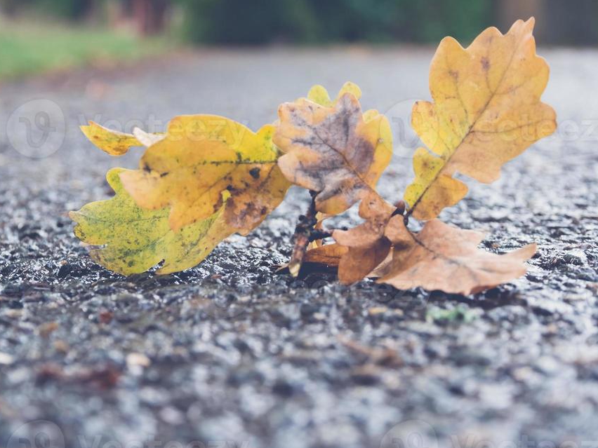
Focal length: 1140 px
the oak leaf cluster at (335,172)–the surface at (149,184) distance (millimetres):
71
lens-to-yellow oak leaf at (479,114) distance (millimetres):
438
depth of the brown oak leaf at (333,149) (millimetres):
428
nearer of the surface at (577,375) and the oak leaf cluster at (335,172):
surface at (577,375)
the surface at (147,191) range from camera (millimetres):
407
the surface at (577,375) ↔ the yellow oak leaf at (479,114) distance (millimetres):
123
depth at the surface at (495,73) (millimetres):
433
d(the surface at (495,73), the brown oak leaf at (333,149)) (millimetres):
69
